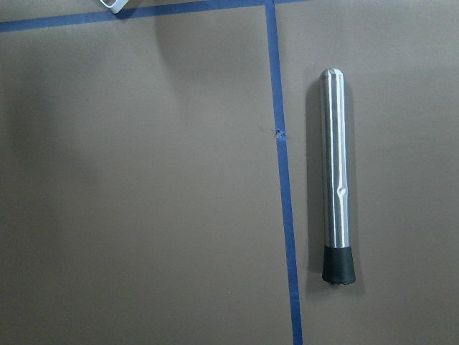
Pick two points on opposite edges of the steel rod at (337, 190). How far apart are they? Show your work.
Physical size ≈ 20.6 cm
Edges: (337, 69), (338, 284)
Size in pixels = √((338 − 337)² + (284 − 69)²) = 215 px
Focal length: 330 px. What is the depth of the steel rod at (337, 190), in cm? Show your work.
Depth = focal length × physical size / size in pixels = 330 × 20.6 / 215 = 31.6 cm
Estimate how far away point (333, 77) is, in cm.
31.9
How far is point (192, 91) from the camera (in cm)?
33.6
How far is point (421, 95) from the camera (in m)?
0.34
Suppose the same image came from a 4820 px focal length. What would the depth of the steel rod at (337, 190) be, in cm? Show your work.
Depth = focal length × physical size / size in pixels = 4820 × 20.6 / 215 = 461.8 cm
